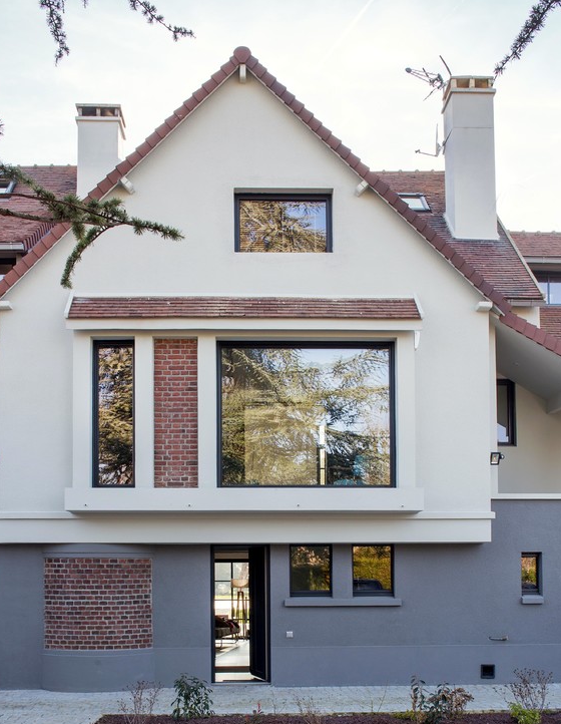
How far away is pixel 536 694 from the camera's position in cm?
1067

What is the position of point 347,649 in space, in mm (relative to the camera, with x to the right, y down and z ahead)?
(966, 4162, 12061)

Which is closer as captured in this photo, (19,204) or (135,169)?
(135,169)

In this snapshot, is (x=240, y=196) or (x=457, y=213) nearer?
(x=240, y=196)

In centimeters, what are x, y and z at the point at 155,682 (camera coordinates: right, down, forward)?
(-180, 461, 1200)

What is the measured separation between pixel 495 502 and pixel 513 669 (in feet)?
7.97

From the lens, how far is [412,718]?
9.69m

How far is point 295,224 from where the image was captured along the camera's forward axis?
41.4 ft

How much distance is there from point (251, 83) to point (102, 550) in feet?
23.4

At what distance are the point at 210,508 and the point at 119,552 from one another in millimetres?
1547

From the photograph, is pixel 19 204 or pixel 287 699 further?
pixel 19 204

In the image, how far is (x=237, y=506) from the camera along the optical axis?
38.4 ft

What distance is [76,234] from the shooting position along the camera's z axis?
5.55 meters

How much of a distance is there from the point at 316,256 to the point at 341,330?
1208 mm

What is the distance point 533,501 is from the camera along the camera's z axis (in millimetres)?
12598

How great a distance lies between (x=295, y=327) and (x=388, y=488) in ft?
8.68

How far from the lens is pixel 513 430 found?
48.0 feet

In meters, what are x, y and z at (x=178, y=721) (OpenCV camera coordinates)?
(-1.19, 4.21, 9.74)

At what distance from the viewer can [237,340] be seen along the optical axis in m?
12.2

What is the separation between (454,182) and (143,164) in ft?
19.8

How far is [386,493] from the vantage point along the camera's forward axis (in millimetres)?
11777
